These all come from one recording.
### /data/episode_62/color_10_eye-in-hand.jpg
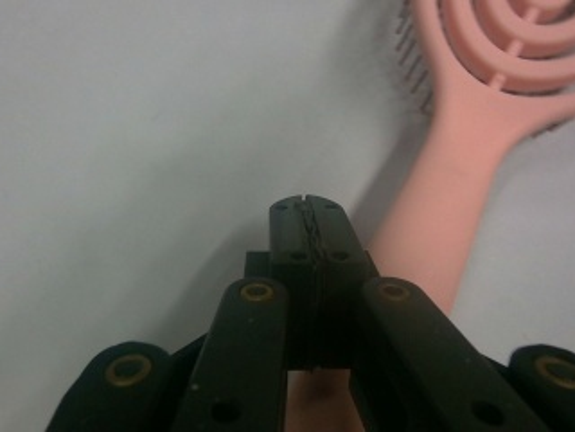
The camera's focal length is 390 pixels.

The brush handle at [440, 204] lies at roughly 10.6 cm from the camera.
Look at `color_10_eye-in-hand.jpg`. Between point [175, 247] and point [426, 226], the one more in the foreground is point [426, 226].
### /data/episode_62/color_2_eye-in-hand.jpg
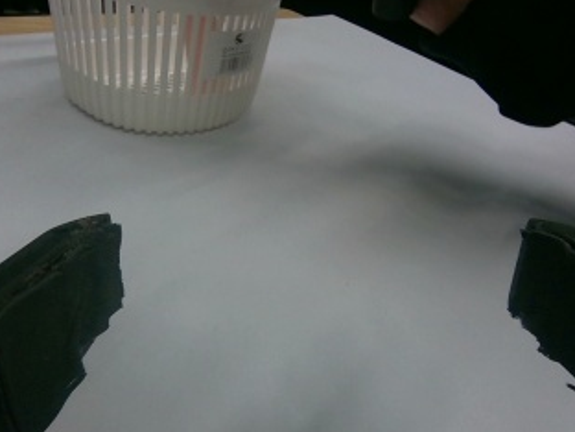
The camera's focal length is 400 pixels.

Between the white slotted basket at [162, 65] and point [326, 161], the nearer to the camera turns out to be the white slotted basket at [162, 65].
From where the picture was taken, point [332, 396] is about 16.5 cm away.
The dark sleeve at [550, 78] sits 24.8 cm from the camera.
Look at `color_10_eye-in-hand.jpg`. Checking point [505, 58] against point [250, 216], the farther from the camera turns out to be point [250, 216].
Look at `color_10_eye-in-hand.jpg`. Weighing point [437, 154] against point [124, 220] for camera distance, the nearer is point [437, 154].
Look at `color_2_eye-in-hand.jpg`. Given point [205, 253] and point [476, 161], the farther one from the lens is point [476, 161].
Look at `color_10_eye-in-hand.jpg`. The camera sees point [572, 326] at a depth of 11.8 cm.
